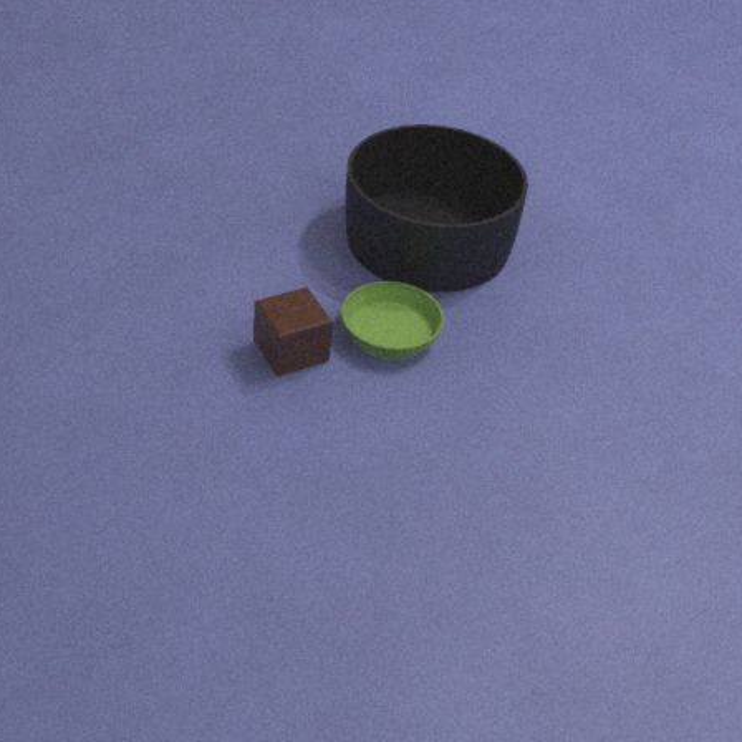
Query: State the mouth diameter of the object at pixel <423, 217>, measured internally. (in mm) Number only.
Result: 99
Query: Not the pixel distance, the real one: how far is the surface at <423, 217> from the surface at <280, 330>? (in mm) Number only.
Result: 160
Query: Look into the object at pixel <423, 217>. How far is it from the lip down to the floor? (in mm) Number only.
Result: 44
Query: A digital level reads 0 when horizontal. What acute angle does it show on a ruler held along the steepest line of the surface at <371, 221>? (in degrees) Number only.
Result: 89
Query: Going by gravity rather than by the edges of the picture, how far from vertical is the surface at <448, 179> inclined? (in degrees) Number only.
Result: 6
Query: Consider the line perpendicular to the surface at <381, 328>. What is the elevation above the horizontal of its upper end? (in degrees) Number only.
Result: 90
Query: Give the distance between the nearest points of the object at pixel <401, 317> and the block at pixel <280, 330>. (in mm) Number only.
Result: 13
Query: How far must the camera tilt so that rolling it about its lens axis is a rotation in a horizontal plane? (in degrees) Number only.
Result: 46
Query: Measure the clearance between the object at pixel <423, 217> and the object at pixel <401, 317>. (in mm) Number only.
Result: 10
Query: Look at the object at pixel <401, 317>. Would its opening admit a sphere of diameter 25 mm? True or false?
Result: True
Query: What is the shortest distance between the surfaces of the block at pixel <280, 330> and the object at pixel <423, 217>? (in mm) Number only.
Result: 58
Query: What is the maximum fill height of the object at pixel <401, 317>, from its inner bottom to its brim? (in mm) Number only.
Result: 10
